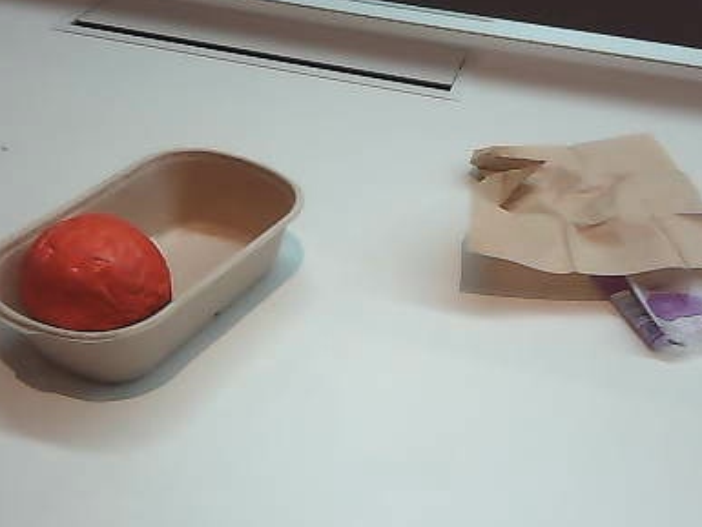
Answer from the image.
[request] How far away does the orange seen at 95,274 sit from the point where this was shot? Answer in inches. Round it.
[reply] It's 16 in away.
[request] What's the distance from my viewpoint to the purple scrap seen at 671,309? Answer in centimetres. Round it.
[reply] Around 49 cm.
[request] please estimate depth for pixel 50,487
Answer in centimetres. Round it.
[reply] Roughly 38 cm from the viewpoint.
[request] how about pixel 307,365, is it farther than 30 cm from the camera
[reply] Yes
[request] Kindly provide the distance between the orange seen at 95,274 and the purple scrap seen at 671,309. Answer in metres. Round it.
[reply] Approximately 0.33 m.
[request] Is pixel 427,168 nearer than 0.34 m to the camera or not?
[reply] No
